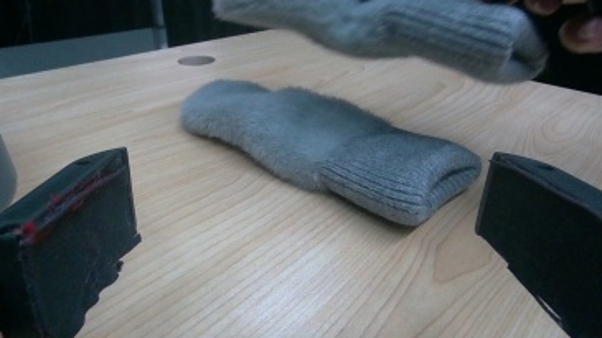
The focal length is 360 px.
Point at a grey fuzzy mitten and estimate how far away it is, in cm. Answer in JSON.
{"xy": [333, 149], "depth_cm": 22.4}
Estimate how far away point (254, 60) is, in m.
0.489
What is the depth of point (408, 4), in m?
0.183
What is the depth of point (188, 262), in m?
0.174
